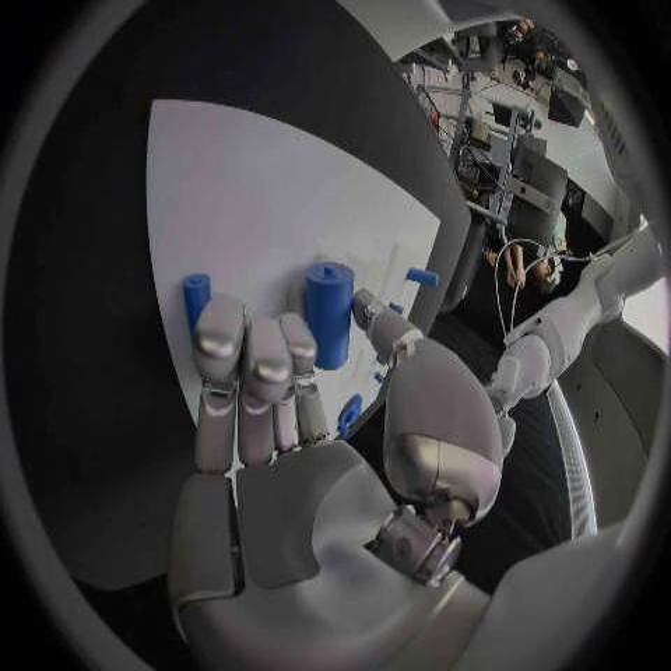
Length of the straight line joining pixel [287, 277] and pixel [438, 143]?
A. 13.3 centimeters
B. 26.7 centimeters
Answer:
B
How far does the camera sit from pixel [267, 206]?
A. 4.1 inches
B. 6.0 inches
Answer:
A
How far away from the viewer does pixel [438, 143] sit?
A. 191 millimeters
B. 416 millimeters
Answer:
A
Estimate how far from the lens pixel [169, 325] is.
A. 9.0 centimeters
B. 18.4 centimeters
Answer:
A
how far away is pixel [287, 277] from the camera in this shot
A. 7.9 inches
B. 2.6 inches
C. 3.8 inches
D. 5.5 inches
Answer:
D
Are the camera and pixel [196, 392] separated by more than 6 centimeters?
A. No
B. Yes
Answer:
B
